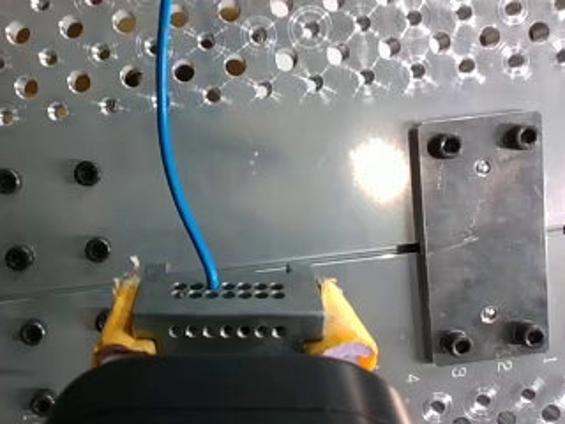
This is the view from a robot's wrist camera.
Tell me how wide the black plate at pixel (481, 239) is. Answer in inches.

2.0 in

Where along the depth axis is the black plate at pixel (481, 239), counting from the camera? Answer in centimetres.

Close to 21.4 cm.

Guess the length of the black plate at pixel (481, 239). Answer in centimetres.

Roughly 9.8 cm at its longest.

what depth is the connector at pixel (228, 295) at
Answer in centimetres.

The depth is 11.9 cm.

